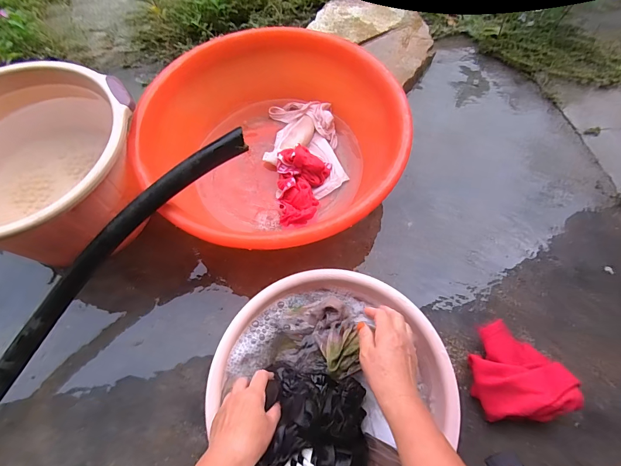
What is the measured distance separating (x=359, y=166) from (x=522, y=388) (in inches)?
20.68

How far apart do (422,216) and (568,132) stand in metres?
0.484

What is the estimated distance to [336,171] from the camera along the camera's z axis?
2.547ft

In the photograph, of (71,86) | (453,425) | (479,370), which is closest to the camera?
(453,425)

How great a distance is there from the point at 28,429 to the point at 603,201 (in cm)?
122.2

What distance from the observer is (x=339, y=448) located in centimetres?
43.5

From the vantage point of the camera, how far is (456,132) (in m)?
0.924

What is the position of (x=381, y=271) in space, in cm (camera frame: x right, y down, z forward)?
(14.5, 8.0, 69.2)

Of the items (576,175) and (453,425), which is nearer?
(453,425)

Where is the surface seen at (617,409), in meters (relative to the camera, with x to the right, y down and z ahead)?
(0.531, 0.305, 0.583)

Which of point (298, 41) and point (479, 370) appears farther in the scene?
point (298, 41)

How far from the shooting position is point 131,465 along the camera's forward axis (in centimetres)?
55.3

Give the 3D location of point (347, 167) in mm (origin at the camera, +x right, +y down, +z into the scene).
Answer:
(87, -155, 800)

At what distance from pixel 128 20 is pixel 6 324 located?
3.157 ft

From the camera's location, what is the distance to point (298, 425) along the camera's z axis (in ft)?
1.323

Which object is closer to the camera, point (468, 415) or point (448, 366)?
point (448, 366)

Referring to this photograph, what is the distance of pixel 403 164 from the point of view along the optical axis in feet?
1.963

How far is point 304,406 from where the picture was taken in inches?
16.41

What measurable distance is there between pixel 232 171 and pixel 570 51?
1.018 m

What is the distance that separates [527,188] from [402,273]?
38.6 centimetres

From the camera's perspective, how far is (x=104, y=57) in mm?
1041

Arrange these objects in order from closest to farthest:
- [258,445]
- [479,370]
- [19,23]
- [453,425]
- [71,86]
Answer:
[258,445]
[453,425]
[479,370]
[71,86]
[19,23]

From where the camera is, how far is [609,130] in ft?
2.760
